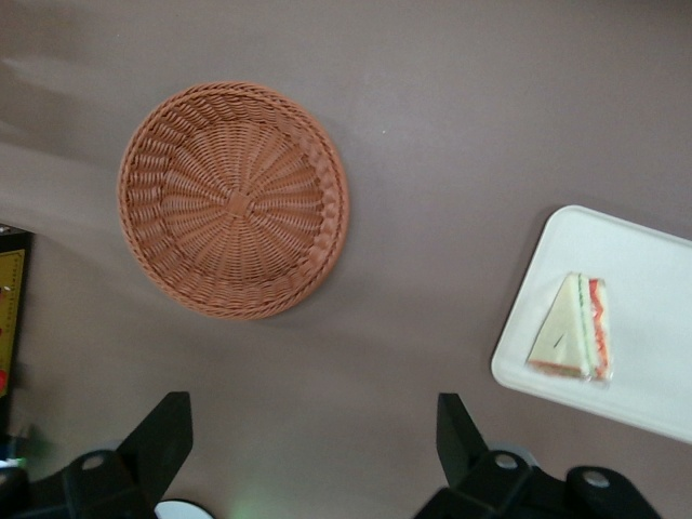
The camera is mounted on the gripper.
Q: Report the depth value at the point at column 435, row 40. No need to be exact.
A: 52 centimeters.
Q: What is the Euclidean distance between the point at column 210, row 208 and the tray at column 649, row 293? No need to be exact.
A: Around 61 centimeters, point to point.
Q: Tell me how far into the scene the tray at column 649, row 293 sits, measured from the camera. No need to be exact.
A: Close to 57 centimeters.
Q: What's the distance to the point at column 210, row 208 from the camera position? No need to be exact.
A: Around 57 centimeters.
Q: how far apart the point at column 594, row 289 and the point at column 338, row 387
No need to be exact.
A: Around 38 centimeters, point to point.
